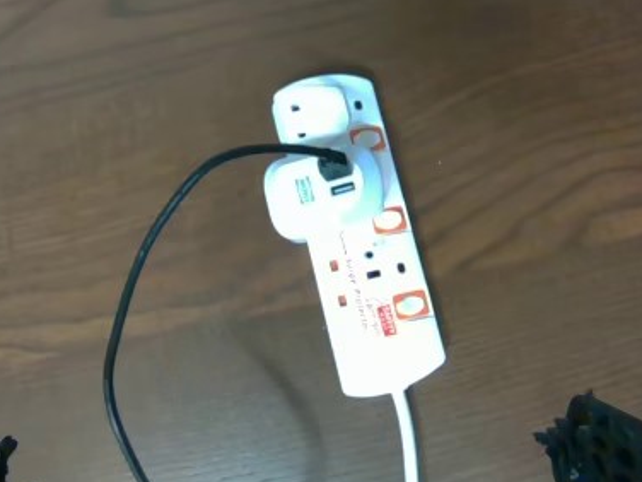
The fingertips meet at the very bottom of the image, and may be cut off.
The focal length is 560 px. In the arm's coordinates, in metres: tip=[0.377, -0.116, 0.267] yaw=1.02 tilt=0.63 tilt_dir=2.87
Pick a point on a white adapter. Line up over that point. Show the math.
White adapter: pixel (342, 212)
Going straight down, the gripper lands at: (340, 387)
Error right in the image ≈ 0.004 m
Error up in the image ≈ 0.101 m
Image right, in the arm's axes = (cos(yaw), sin(yaw)) = (cos(1.02), sin(1.02)) = (0.523, 0.852)
Image up, in the arm's axes = (-sin(yaw), cos(yaw)) = (-0.852, 0.523)
Move = error right × image right + error up × image up = 0.004 × (0.523, 0.852) + 0.101 × (-0.852, 0.523) = (-0.084, 0.056) m
New position = tip + move = (0.377, -0.116) + (-0.084, 0.056) = (0.293, -0.060) m
Distance to move = √((-0.084)² + 0.056²) = 0.101 m
Lined up to begin with (within 0.02 m)? 0.101 ≥ 0.02, so no
